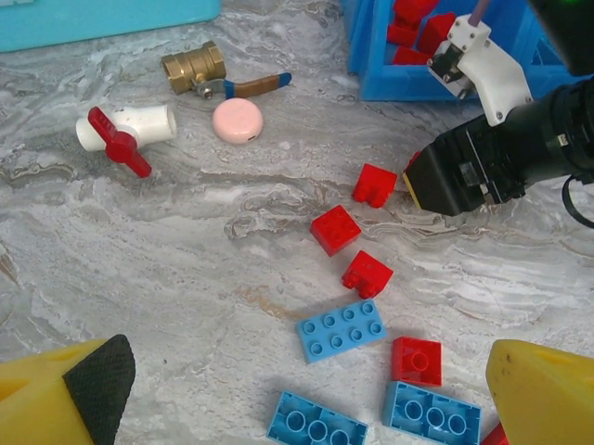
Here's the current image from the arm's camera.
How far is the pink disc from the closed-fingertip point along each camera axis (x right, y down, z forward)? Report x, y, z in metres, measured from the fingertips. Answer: -0.063, -0.134, 0.258
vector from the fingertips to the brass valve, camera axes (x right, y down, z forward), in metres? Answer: -0.108, -0.189, 0.266
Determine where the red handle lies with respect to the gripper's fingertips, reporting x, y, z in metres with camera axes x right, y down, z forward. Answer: -0.151, -0.095, 0.208
